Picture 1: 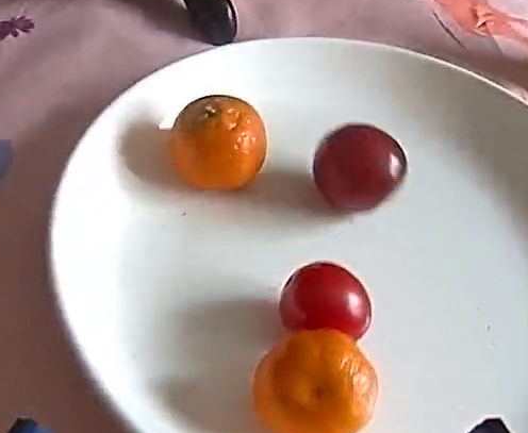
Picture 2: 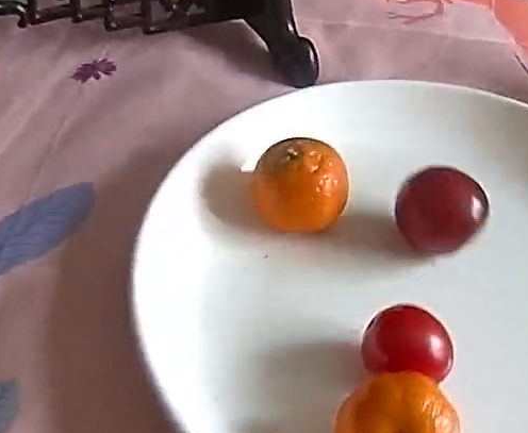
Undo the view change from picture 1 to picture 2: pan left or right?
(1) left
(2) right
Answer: 2
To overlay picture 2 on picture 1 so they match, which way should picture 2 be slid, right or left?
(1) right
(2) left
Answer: 2
